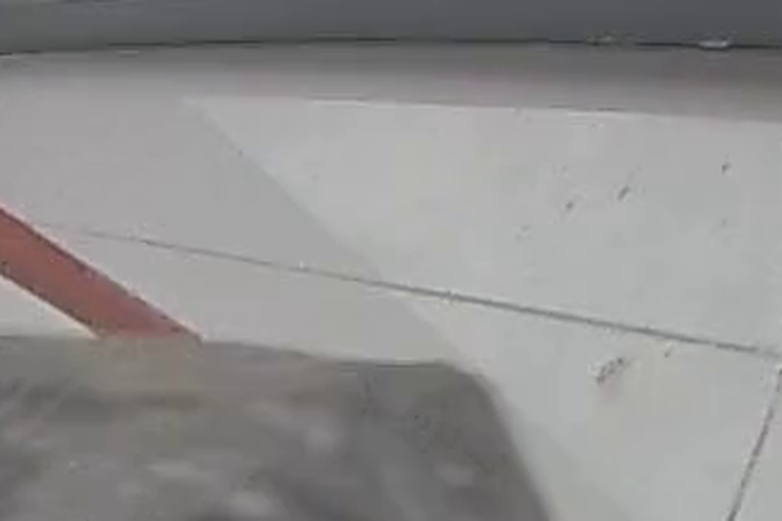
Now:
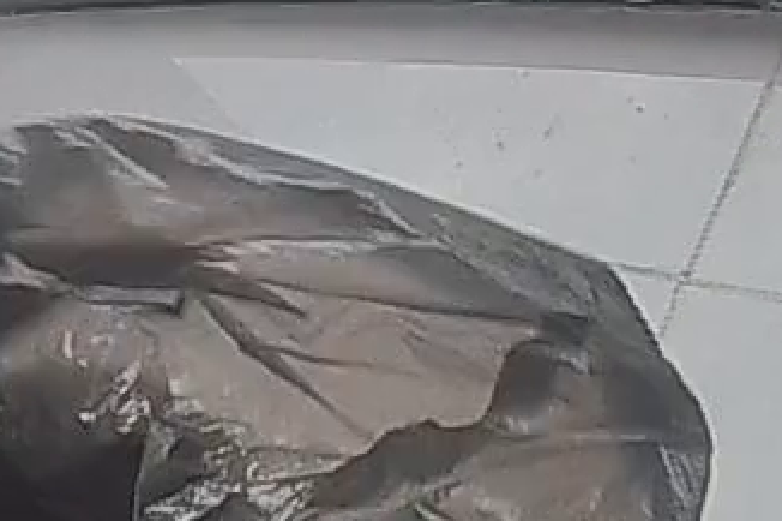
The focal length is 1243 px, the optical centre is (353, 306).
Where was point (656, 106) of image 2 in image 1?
[739, 163]
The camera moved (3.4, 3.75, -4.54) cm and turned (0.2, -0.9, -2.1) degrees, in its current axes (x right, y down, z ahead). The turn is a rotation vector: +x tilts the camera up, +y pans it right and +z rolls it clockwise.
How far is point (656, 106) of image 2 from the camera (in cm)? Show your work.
Same point in image 1: (739, 163)
Lens distortion: too large to triangulate
Depth ≈ 54.4 cm
